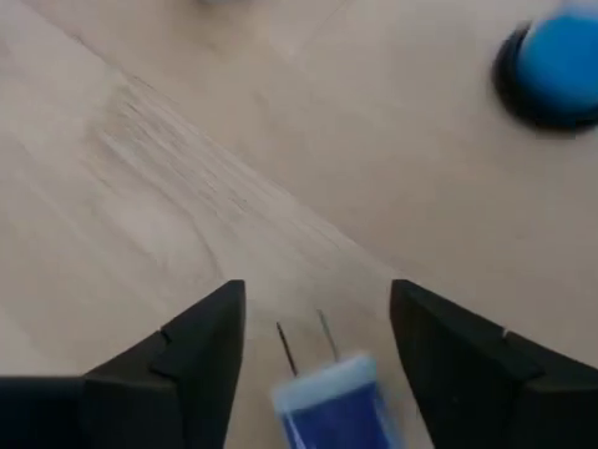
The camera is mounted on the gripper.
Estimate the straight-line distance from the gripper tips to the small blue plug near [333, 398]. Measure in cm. about 2.8 cm
